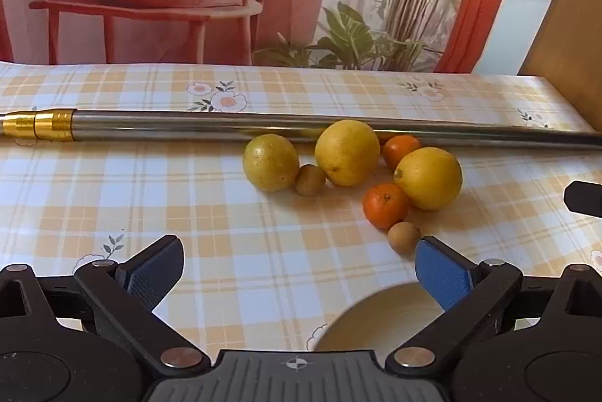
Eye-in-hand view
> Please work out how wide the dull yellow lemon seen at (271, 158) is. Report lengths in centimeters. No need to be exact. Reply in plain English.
Around 4 cm, I'd say.
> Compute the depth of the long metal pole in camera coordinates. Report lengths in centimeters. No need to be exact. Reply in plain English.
31 cm from the camera.
